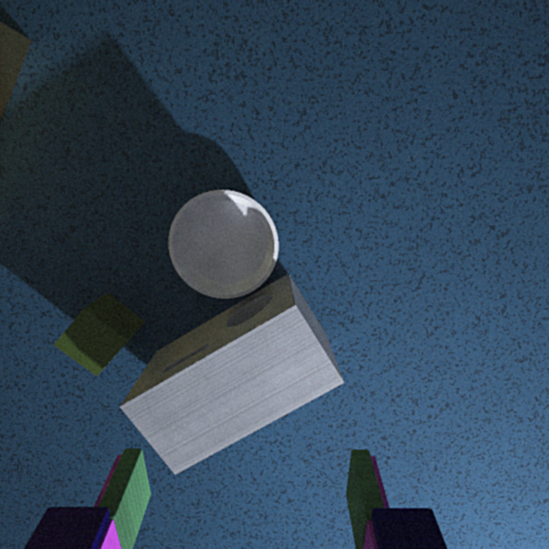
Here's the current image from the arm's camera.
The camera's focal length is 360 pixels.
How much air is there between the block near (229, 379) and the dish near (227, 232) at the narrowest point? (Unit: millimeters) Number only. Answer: 5
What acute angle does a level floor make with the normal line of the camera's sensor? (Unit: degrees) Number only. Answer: 76
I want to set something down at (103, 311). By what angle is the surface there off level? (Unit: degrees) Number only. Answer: 90
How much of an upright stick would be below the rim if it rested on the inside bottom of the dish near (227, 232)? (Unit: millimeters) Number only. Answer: 11
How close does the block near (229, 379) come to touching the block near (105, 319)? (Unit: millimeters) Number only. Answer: 17
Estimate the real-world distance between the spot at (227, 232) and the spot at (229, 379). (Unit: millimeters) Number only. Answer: 82
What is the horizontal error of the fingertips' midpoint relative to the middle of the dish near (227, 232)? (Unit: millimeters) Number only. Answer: 70
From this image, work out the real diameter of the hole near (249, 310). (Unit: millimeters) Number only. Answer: 29
